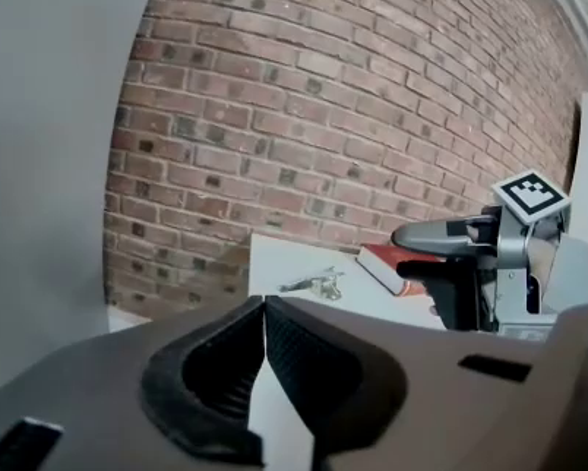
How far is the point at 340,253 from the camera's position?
2.060ft

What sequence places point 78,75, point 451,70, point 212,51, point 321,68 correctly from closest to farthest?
point 78,75
point 212,51
point 321,68
point 451,70

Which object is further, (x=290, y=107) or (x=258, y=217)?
(x=258, y=217)

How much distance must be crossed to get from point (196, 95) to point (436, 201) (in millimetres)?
763

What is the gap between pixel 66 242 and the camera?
0.289 meters

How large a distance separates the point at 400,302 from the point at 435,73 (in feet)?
2.070

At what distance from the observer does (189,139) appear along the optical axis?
0.447m

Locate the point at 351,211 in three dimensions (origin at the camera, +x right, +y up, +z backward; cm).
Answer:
(16.1, 6.4, -60.9)

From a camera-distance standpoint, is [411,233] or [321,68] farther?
[321,68]

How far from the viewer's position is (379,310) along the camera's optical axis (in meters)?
0.418

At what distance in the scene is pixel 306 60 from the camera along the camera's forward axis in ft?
1.400

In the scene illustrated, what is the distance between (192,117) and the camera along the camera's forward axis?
42.8 centimetres

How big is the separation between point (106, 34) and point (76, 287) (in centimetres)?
51.6

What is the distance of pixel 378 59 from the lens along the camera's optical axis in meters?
0.455

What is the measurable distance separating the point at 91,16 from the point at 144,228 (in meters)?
0.495

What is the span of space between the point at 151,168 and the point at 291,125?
367 mm

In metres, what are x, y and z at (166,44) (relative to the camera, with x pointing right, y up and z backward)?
(-0.292, 0.442, -0.339)

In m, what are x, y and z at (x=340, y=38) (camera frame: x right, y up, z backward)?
(0.135, 0.478, -0.417)

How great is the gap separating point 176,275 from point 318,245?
1.361 feet

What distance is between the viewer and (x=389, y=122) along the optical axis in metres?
0.530

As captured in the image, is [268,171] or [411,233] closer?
[411,233]

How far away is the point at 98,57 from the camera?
0.669 feet

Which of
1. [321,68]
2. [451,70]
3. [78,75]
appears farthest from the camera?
[451,70]
